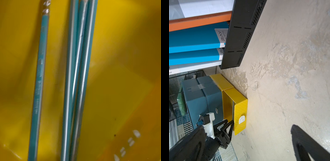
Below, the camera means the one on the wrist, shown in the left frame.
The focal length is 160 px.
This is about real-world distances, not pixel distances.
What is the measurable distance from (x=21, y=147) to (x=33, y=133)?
0.187 ft

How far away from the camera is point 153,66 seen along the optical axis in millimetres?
141

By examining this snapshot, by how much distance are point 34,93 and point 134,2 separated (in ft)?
0.335

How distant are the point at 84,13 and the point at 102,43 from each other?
1.12 inches

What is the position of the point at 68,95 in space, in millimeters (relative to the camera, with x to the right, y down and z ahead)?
(-11, 12, 131)

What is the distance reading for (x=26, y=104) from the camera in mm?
151

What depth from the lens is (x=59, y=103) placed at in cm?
14.9

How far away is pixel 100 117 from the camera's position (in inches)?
5.82

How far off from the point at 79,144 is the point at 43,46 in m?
0.092

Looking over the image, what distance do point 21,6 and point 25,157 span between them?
5.62 inches

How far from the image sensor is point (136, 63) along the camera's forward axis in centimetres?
14.2

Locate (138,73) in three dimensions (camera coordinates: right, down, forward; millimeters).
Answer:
(45, -5, 143)

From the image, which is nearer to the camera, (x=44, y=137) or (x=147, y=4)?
(x=147, y=4)

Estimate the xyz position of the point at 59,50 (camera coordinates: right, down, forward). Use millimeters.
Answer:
(-20, -26, 144)

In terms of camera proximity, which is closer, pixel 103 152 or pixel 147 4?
pixel 147 4

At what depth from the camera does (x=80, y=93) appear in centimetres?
13.8

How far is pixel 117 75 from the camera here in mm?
144

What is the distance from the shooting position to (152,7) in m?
0.130

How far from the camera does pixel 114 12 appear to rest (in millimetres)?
140

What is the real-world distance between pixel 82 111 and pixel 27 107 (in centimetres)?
5.6

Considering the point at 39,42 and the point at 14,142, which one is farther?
the point at 14,142
